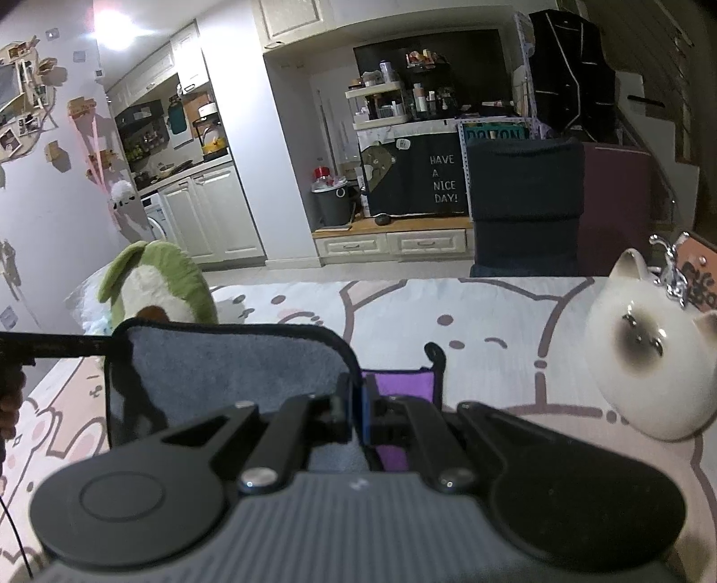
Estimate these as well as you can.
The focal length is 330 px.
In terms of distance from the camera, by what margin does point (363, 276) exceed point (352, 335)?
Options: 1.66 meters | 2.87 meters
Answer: 1.66 meters
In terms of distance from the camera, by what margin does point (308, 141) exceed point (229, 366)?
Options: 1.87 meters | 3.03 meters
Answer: 1.87 meters
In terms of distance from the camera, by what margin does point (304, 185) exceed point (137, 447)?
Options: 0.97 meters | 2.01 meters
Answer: 2.01 meters
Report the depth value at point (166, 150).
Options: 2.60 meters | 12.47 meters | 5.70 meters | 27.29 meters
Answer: 2.60 meters
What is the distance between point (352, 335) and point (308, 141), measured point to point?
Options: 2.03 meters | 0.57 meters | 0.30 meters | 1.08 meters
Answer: 2.03 meters
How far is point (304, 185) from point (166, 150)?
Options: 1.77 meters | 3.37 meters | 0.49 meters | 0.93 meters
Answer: 1.77 meters
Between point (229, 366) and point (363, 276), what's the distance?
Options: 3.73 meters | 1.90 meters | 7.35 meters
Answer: 1.90 meters
